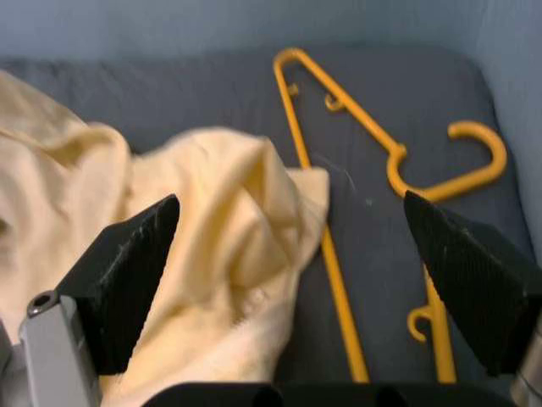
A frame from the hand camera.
Okay, the garment located at [212, 213] versus the surface at [395, 241]: which one's closer to the camera?
=> the garment located at [212, 213]
Okay, the surface at [231, 94] versus the surface at [489, 252]: which one's closer to the camera?
=> the surface at [489, 252]
Okay, the surface at [102, 329] versus the surface at [396, 110]: which one's closer to the camera?
=> the surface at [102, 329]
Okay, the surface at [397, 228] versus the surface at [475, 19]: which one's closer to the camera?
=> the surface at [397, 228]
Report the point-to-point distance between the surface at [397, 228] and the garment located at [212, 213].
=> 6.6 inches
Measure the surface at [231, 94] to the surface at [475, 19], straight line.
=> 12.8 inches
